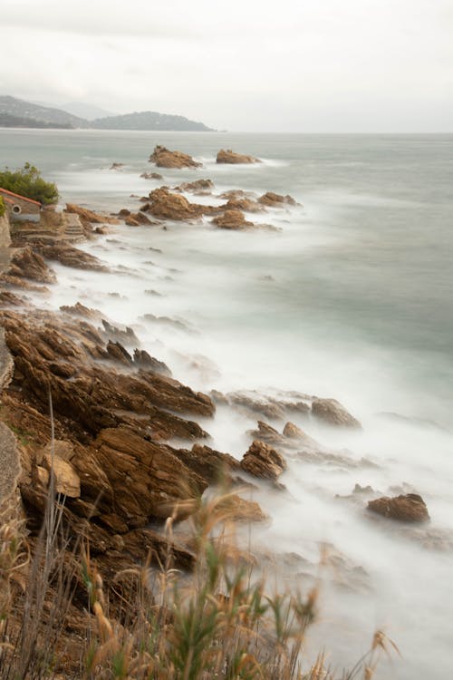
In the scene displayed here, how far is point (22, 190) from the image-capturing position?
37.1m

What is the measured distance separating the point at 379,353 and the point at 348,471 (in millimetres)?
9180

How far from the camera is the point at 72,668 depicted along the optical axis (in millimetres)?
5883

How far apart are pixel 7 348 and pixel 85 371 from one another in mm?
2325

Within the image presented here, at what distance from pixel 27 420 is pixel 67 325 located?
7590mm

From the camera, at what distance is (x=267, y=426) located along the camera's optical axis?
624 inches

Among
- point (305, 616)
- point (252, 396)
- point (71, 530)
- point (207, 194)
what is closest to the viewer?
point (305, 616)

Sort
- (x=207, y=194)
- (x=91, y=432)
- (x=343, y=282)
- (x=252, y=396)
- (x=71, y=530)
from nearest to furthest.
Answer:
(x=71, y=530) < (x=91, y=432) < (x=252, y=396) < (x=343, y=282) < (x=207, y=194)

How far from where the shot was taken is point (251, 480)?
13.8 meters

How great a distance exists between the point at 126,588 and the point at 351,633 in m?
4.28

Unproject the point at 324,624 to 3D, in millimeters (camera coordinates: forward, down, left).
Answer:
(9992, 4715, -1632)

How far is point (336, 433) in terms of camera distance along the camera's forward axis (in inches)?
659

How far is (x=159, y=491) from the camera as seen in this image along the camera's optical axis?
1169 centimetres

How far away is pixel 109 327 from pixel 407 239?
3064cm

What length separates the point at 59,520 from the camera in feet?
13.8

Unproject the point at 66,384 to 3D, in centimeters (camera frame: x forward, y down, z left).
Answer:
(1417, 106, 376)

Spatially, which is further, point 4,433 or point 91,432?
point 91,432

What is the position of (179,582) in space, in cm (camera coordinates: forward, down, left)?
(984, 396, 76)

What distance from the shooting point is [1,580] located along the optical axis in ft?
13.6

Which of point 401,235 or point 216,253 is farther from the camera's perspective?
point 401,235

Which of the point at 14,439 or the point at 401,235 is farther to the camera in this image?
the point at 401,235

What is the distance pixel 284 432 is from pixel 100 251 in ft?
68.2

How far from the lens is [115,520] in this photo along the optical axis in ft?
35.8
